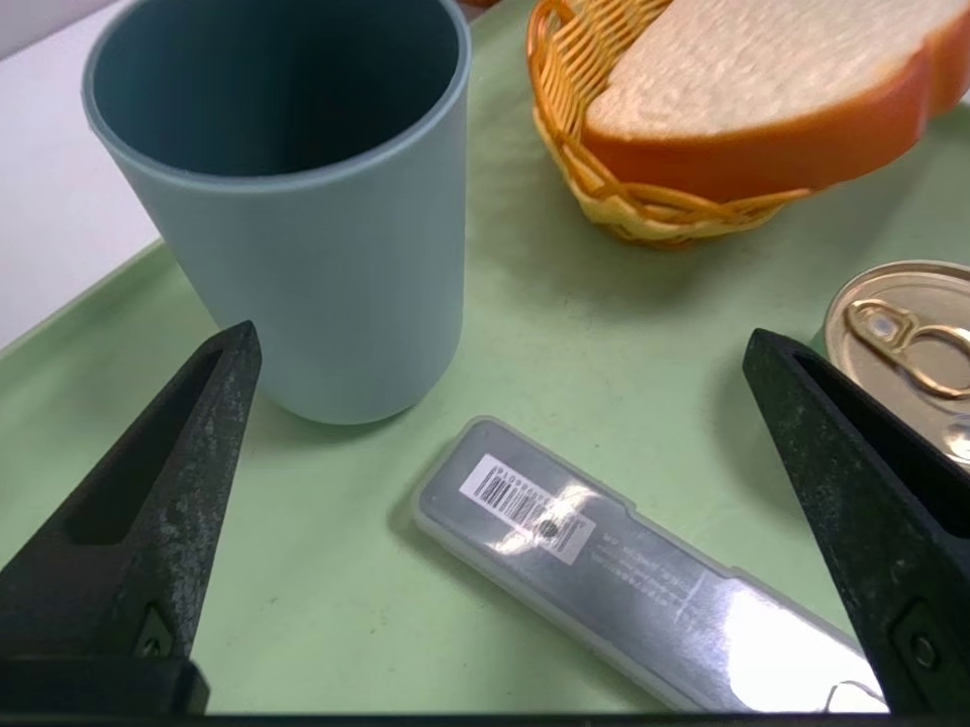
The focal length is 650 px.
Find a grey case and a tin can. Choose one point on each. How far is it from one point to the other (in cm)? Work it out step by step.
Grey case: at (643, 581), depth ≈ 15.8 cm
Tin can: at (966, 369), depth ≈ 16.4 cm
Gap in the image plane ≈ 9.9 cm
Depth gap = 16.4 − 15.8 = 0.6 cm
Total distance = √(gap in the image plane² + depth gap²) = √(9.9² + 0.6²) = 9.9 cm
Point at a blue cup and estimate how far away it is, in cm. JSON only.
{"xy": [309, 191], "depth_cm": 10.5}
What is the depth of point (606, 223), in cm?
21.9
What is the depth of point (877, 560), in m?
0.083
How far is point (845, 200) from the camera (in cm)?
24.1
